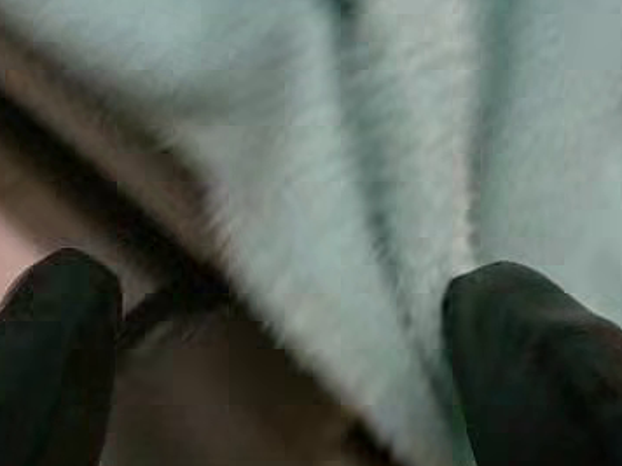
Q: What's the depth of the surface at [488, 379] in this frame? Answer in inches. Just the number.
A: 3.4
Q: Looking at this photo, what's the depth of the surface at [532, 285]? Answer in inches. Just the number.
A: 3.5
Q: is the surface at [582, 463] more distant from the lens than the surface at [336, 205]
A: no
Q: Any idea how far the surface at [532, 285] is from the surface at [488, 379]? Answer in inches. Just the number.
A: 0.5
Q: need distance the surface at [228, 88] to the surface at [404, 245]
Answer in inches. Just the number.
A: 1.2
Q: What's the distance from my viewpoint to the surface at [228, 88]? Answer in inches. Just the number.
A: 3.7
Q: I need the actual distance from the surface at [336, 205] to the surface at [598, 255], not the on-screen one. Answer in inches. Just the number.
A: 1.6
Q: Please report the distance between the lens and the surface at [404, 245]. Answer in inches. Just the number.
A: 3.8
